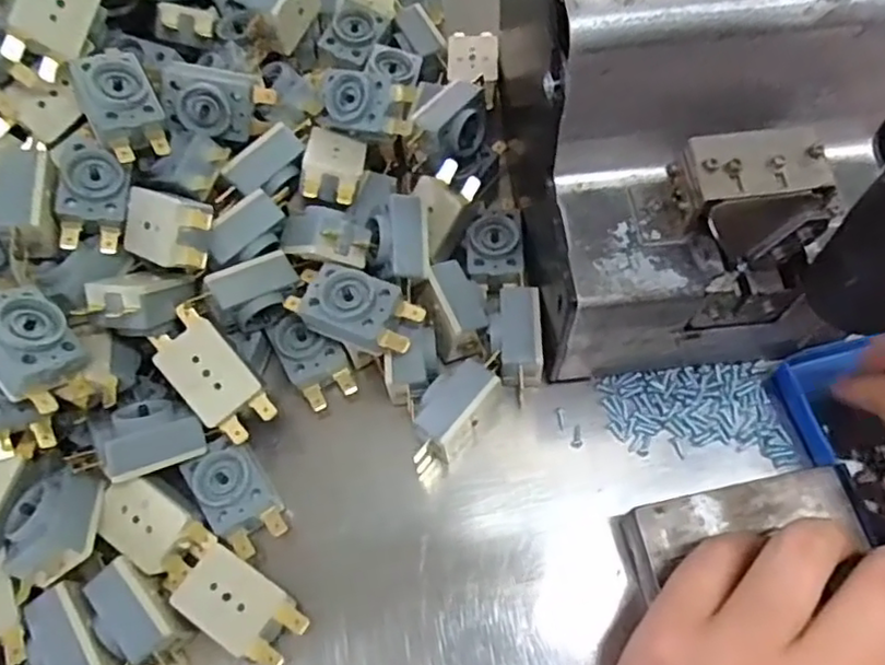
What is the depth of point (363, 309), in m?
0.275
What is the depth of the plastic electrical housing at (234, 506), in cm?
27.4
